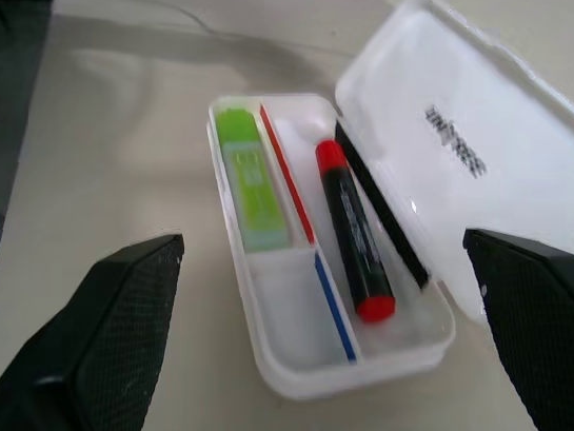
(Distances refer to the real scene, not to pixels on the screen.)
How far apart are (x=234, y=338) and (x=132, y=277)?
0.105m

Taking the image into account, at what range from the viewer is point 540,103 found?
155 mm

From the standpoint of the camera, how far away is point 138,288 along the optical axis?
7.5cm

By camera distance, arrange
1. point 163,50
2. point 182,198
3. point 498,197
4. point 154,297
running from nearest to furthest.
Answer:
1. point 154,297
2. point 498,197
3. point 182,198
4. point 163,50

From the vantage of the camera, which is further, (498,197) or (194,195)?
(194,195)

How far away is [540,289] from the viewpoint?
7.1 cm

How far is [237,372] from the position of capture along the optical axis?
0.158 meters

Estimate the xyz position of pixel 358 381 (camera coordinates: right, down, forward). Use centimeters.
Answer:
(2.7, 6.3, 15.7)

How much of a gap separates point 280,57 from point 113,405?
301 mm

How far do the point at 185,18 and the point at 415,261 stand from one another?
0.943 ft

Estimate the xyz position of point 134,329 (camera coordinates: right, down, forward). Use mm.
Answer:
(-26, 20, 72)

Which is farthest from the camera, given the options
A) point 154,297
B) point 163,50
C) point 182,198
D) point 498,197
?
point 163,50

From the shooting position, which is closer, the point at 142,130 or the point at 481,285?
the point at 481,285

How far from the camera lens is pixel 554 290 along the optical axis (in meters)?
0.068

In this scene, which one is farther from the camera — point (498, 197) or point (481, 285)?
point (498, 197)

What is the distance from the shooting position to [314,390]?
0.150 metres

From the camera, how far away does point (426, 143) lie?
7.68 inches

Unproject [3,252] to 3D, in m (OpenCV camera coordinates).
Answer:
(-0.123, 0.016, 0.181)

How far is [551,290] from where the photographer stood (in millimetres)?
69

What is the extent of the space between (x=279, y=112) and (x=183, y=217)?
92 mm

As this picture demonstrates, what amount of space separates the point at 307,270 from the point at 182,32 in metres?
0.244

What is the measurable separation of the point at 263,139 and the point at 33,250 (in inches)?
4.89

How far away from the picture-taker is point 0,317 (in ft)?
0.527
